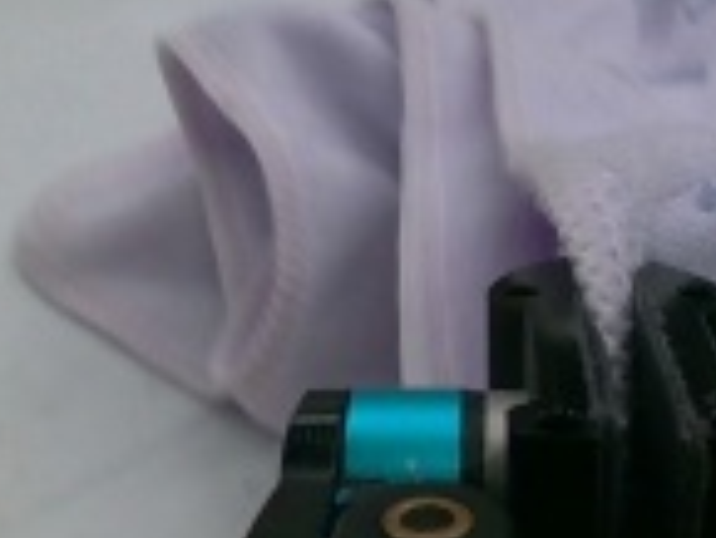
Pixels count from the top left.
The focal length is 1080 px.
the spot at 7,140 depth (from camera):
273 millimetres
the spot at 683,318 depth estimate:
92 millimetres
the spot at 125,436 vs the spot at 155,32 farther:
the spot at 155,32
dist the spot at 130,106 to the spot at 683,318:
218 millimetres
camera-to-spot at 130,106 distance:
287 millimetres
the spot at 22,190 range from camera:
258 millimetres
